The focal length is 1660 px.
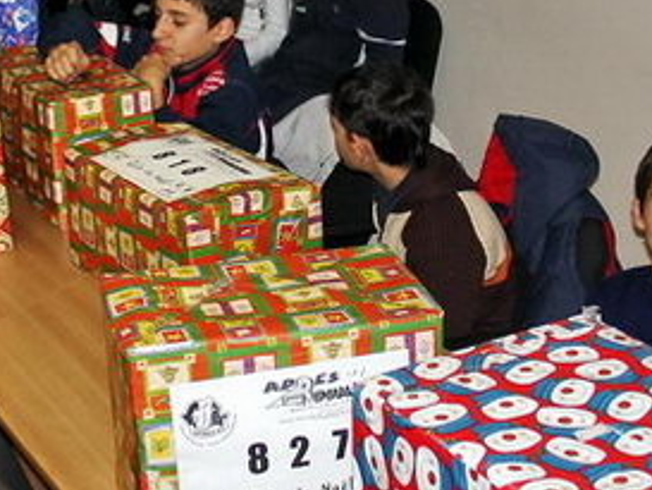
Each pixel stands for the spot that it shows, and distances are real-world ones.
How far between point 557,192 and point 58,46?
3.75ft

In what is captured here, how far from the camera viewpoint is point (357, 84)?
9.54 feet

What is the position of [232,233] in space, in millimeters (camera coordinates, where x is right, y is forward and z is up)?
(-156, 2772, 20)

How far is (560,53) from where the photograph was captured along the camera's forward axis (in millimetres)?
4287

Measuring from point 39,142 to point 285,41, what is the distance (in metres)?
1.70

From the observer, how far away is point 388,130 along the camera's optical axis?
9.49 feet

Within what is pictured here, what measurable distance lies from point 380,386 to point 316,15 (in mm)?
3122

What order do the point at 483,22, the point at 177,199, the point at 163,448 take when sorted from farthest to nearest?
the point at 483,22 > the point at 177,199 > the point at 163,448

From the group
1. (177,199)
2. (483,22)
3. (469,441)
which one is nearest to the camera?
(469,441)

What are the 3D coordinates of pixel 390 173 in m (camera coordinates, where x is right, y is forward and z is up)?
(0.11, 2.95, 0.13)

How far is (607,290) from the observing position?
2.73 m

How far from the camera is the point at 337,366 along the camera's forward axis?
209 cm

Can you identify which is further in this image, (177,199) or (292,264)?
(177,199)

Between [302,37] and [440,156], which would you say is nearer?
[440,156]

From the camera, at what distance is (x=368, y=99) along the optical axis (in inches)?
113

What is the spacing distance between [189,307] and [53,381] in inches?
28.0

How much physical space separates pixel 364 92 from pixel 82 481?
0.86 meters

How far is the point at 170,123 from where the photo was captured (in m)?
3.51

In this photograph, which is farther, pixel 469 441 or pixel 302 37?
pixel 302 37

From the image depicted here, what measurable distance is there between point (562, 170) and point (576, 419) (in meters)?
1.28

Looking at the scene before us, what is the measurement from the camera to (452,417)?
5.53 feet

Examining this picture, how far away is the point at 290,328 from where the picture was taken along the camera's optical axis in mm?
2074

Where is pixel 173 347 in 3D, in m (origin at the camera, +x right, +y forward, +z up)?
(-0.19, 2.03, -0.13)
